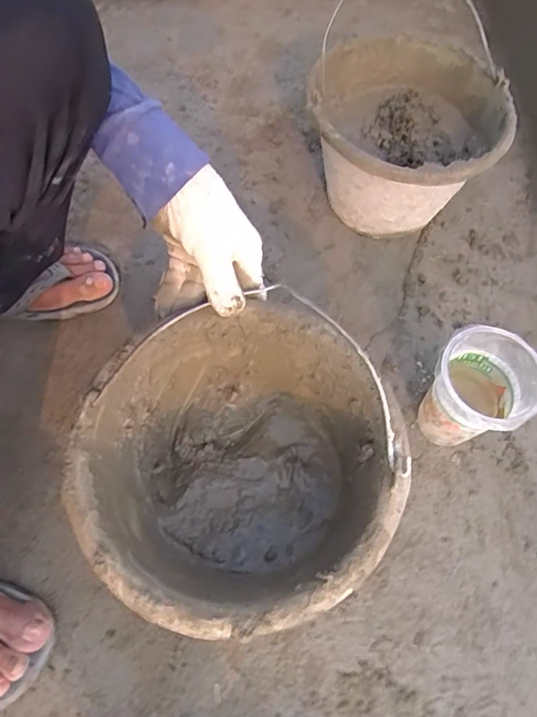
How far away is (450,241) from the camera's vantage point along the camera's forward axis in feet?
2.210

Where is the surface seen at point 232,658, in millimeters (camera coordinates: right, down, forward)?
(-33, 276, 471)

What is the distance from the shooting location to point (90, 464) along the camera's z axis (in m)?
0.394

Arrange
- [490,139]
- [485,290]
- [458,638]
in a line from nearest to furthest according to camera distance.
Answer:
[458,638] < [490,139] < [485,290]

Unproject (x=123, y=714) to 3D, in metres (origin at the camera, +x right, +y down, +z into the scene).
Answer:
(-0.126, 0.310, 0.455)

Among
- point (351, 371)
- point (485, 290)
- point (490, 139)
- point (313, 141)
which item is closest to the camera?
point (351, 371)

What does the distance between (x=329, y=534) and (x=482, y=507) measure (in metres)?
0.188

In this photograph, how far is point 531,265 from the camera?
2.123 feet

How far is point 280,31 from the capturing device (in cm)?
85.4

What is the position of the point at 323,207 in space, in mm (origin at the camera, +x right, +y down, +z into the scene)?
(80, -220, 699)

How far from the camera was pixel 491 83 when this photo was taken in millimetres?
567

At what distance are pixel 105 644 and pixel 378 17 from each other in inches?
40.53

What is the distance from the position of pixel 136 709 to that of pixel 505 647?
1.121ft

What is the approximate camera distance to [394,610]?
485 millimetres

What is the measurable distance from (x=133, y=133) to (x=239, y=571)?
37.1 centimetres

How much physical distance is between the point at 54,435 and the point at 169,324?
0.772 feet

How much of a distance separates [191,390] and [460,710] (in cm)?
38.4

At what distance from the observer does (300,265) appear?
26.16 inches

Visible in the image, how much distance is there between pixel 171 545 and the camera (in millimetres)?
447

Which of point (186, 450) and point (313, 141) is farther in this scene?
point (313, 141)

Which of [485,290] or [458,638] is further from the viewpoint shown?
[485,290]

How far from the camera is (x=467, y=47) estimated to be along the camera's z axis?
57.8 cm

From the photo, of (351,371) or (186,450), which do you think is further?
(186,450)
